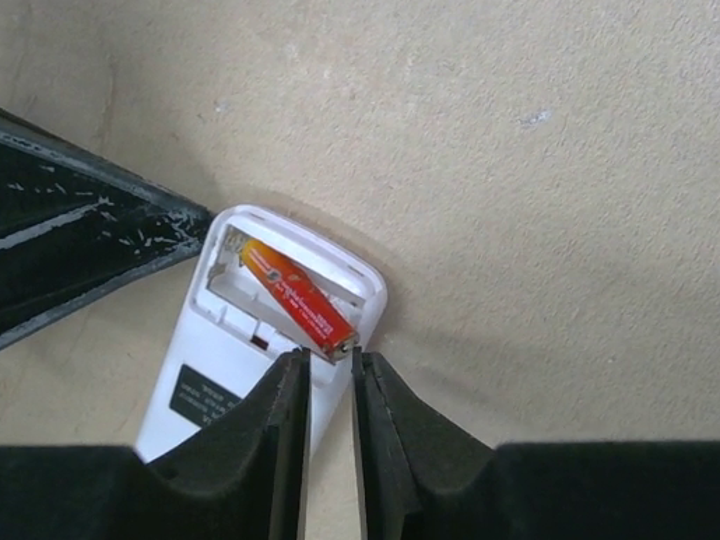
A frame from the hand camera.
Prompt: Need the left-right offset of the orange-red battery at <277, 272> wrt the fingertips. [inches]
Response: Close to 0.6 in to the left.

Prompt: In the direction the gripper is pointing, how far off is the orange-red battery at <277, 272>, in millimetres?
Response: Roughly 27 mm.

